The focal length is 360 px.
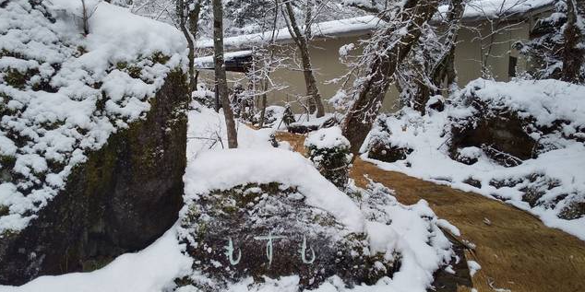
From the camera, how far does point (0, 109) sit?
267 cm

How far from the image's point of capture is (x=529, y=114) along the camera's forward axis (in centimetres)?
683

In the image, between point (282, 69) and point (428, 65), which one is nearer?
point (428, 65)

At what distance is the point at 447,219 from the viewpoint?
524 cm

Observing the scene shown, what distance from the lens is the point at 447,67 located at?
10.5 m

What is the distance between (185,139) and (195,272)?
51.4 inches

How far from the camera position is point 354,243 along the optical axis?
343 centimetres

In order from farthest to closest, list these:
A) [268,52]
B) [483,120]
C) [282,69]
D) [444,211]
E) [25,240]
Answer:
[282,69] → [268,52] → [483,120] → [444,211] → [25,240]

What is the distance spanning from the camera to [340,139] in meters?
4.50

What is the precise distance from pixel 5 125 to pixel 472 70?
42.1 ft

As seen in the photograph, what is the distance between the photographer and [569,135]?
652 cm

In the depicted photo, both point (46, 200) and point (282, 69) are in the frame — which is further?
point (282, 69)

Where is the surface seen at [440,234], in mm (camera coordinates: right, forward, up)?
(1894, 4587, -1135)

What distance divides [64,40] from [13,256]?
1.81 m

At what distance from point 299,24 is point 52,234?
13.5m

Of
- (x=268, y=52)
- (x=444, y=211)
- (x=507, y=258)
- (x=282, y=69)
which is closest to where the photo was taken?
(x=507, y=258)

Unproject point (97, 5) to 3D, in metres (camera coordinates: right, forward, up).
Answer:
(-1.82, 3.28, 1.31)

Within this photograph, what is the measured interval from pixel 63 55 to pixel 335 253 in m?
3.00

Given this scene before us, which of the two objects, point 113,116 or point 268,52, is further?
point 268,52

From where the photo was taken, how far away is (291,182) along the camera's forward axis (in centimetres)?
361

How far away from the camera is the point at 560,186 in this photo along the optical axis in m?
5.40

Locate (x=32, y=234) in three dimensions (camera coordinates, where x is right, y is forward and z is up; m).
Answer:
(-1.96, 2.63, -0.67)

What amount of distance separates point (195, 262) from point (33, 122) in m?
1.77
